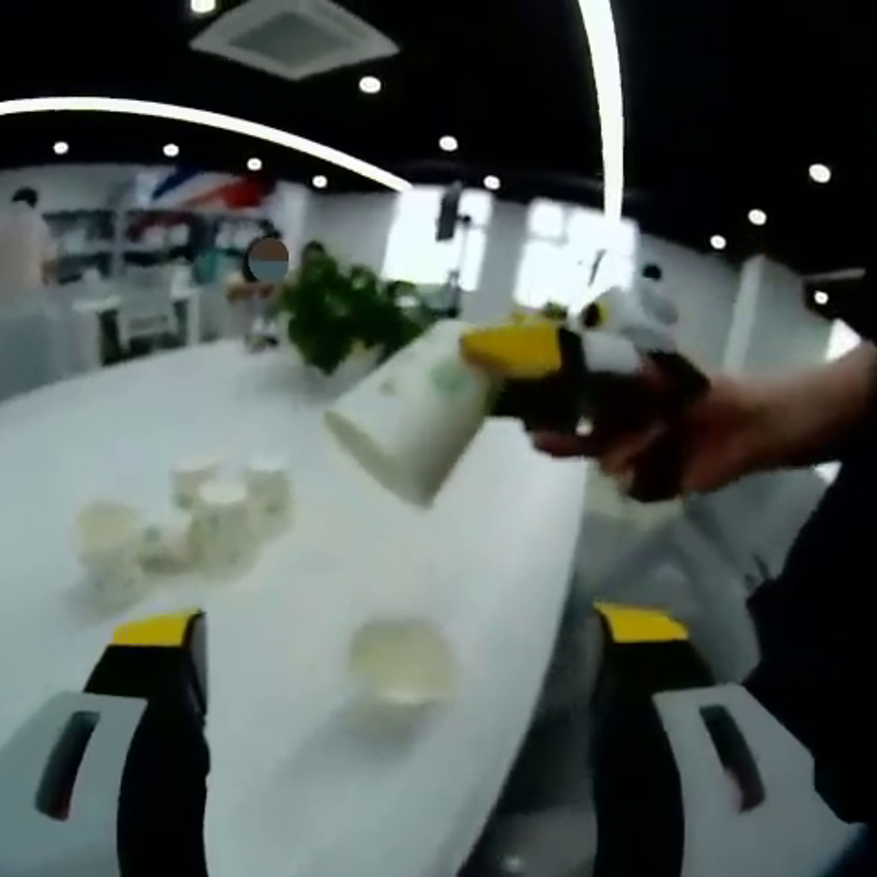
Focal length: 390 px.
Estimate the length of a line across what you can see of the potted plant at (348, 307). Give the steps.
Real span ≈ 26.0 cm
Edge pixels: (292, 343), (392, 281)
Span in pixels = sqrt((392 - 292)^2 + (343 - 281)^2) = 118 px
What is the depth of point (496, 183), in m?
4.337
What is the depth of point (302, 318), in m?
0.798
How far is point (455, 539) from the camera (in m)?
0.472
